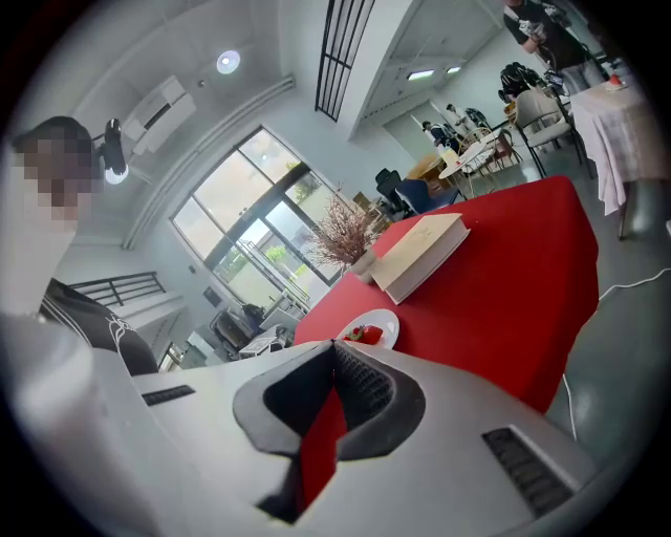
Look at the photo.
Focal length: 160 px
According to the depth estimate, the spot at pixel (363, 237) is 431 mm from the camera.
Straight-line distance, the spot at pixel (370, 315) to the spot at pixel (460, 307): 181 mm.
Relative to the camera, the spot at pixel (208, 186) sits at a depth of 3120 mm.
